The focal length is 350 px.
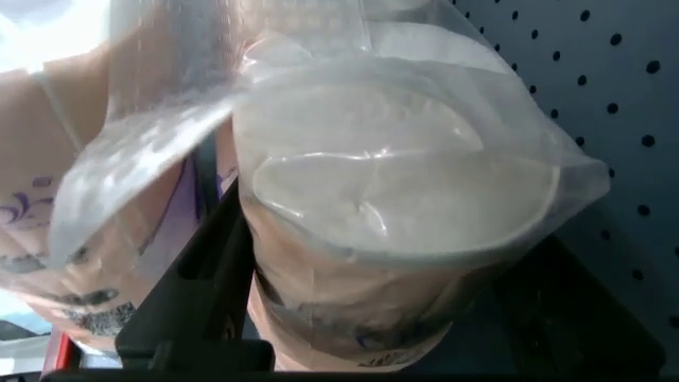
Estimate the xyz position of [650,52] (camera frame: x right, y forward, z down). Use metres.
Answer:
(0.154, 0.172, -0.068)

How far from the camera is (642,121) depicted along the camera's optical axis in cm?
17.2

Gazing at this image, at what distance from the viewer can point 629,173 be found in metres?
0.176

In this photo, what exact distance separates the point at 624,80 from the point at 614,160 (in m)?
0.041

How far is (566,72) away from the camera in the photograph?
0.210 meters

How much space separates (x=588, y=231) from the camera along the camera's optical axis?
0.639 ft

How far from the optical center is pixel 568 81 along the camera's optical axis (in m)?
0.209

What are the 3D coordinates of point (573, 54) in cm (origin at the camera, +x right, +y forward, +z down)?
(14.0, 20.6, -8.0)

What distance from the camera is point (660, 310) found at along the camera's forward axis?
165mm

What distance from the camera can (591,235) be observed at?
19.3cm

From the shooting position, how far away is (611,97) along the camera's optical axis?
18.5 centimetres

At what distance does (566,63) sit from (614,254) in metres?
0.114

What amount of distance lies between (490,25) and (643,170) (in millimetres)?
156

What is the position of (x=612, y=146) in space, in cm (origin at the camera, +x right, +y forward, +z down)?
(14.5, 18.3, -2.3)

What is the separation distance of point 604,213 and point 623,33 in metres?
0.095

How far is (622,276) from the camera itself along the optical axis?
7.04 inches

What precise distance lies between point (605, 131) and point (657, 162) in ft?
0.098

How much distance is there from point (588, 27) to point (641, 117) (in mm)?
63
